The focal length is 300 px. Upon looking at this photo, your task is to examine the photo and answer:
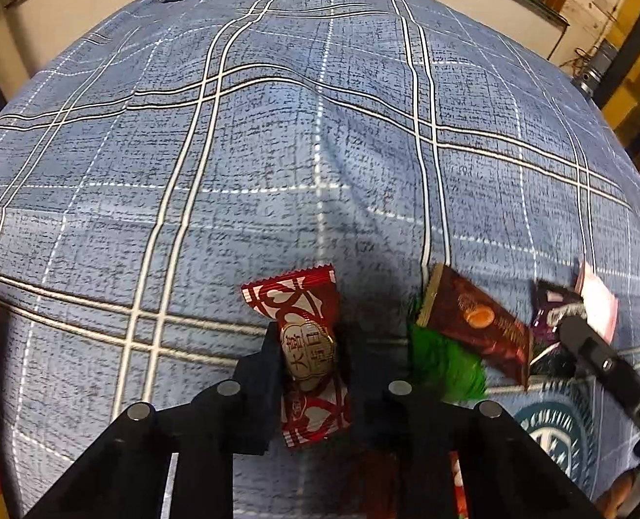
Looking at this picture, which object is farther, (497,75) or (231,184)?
(497,75)

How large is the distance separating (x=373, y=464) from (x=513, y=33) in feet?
4.708

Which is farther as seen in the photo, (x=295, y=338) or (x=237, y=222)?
(x=237, y=222)

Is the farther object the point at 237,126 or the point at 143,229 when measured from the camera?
the point at 237,126

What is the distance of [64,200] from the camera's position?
0.136m

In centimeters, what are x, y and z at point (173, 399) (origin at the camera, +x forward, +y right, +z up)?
(10.9, -6.3, -6.1)

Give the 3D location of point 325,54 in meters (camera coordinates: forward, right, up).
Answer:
(0.189, 0.005, 0.154)

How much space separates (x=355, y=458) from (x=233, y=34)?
293 millimetres

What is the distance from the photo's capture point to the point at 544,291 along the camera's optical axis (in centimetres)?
14.9

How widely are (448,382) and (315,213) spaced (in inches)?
3.87

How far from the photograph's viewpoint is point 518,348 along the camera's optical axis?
0.113 meters

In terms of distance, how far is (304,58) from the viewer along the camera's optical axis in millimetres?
181

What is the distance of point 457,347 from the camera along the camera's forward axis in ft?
0.383

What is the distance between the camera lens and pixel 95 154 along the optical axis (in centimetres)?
15.2

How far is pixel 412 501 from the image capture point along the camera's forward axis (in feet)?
0.138

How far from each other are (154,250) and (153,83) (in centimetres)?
14.6

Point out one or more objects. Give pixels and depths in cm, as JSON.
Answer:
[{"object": "red-and-white wrapped candy", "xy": [307, 348], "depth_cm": 10.9}, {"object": "blue plaid cloth", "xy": [278, 152], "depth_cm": 14.7}]

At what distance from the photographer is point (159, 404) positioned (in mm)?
106
